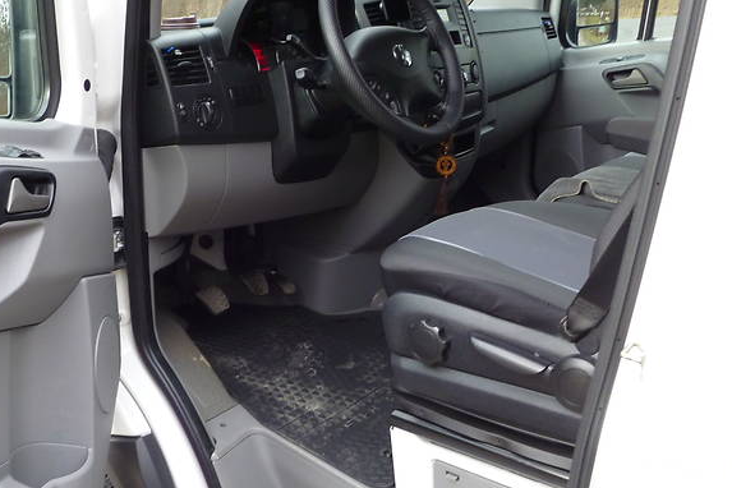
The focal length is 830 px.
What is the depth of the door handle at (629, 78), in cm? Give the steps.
Edges: (606, 80), (647, 78)
True size ≈ 12.3 cm
Size in pixels = √((647 - 606)² + (80 - 78)²) = 41 px
Depth = focal length × true size / size in pixels = 830 × 12.3 / 41 = 249.0 cm
